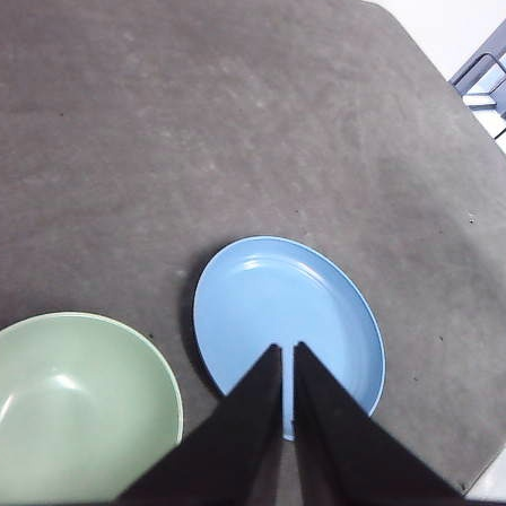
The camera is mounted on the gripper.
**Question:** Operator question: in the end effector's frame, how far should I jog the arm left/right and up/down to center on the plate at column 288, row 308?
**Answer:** 0.1 cm left / 17.4 cm down

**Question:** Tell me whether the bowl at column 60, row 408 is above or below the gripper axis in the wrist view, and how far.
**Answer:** 16.8 cm down

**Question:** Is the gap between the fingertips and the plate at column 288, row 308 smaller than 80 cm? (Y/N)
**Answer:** Y

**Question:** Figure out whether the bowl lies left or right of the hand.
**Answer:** left

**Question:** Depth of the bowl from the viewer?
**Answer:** 36.0 cm

